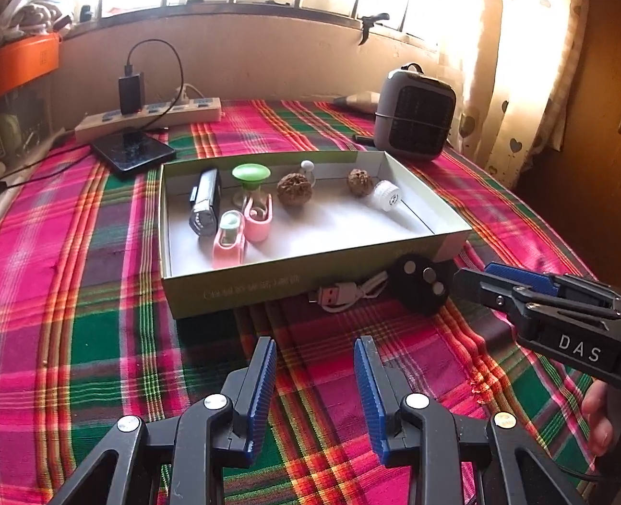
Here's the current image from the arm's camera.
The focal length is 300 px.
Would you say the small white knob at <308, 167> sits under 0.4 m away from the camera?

yes

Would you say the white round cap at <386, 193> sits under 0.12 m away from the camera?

no

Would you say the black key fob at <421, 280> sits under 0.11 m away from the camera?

no

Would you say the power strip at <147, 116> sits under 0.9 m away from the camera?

yes

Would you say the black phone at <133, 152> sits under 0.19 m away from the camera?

no

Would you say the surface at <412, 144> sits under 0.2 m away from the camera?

no

